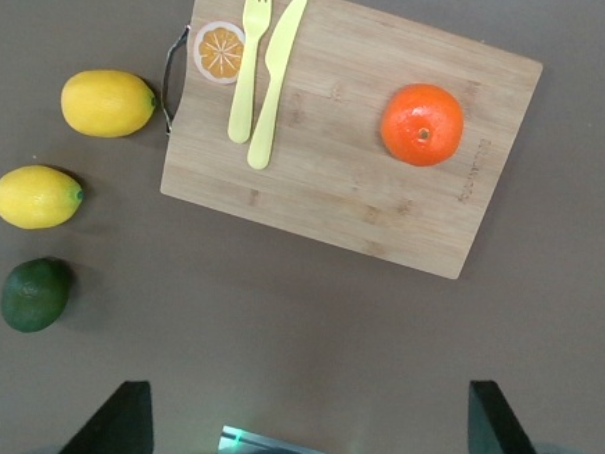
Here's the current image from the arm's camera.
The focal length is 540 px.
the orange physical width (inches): 2.8
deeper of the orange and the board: board
